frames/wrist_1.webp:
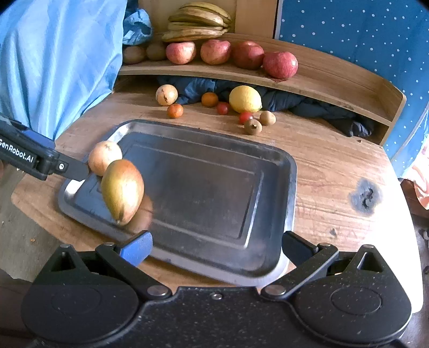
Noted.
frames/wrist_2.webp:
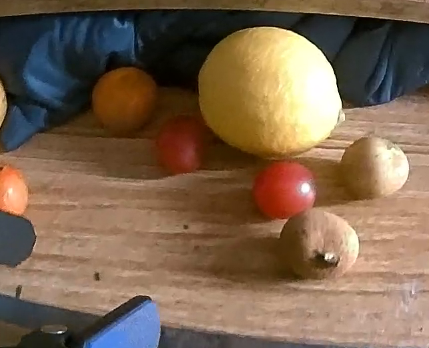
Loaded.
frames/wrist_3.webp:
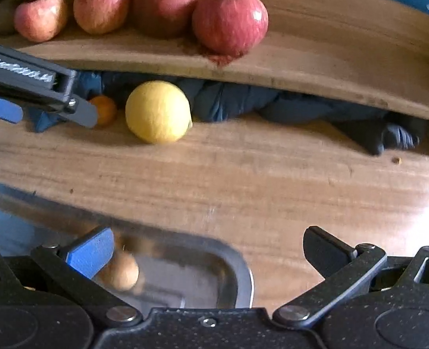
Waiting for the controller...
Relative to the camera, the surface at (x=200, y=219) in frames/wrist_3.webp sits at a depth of 23.3 centimeters.
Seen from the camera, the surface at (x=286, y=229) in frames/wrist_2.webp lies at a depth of 18.5 centimeters.
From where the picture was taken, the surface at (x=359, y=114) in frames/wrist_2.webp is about 23.9 centimeters away.
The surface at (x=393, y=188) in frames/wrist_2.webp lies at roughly 19.6 centimeters from the camera.
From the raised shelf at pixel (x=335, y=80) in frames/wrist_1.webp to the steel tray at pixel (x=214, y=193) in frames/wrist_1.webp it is 39.5 centimeters.
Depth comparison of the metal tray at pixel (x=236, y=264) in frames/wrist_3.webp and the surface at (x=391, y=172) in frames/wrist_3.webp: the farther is the surface at (x=391, y=172) in frames/wrist_3.webp.
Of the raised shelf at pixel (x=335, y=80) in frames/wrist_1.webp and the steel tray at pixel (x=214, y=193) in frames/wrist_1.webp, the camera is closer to the steel tray.
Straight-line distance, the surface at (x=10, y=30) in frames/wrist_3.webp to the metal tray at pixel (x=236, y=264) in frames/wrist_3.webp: 37.3 centimeters.
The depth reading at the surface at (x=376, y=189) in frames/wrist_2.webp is 19.6 centimeters.
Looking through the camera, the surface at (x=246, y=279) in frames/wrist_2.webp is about 19.3 centimeters away.
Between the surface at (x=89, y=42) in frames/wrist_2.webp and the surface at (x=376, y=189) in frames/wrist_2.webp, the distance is 14.9 centimeters.
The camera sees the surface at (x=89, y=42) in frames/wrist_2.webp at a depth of 23.1 centimeters.
